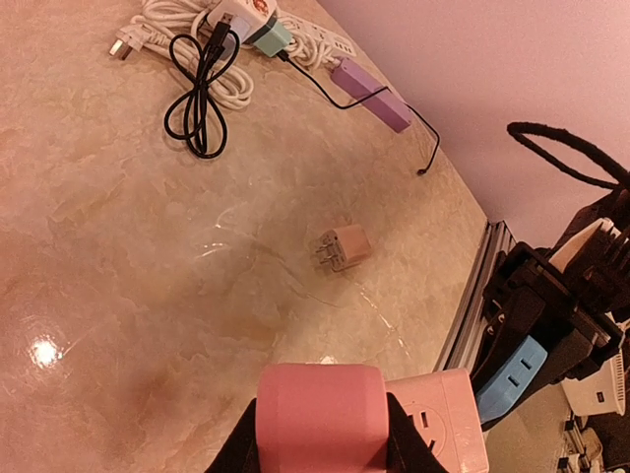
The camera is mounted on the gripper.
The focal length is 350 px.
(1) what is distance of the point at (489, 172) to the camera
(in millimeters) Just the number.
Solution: 702
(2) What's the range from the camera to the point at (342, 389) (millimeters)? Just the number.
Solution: 83
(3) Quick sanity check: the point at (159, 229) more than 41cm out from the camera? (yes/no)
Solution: no
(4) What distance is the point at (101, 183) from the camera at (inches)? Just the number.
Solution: 10.0
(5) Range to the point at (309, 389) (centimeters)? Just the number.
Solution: 8.2
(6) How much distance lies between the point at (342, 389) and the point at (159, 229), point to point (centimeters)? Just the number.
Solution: 24.0
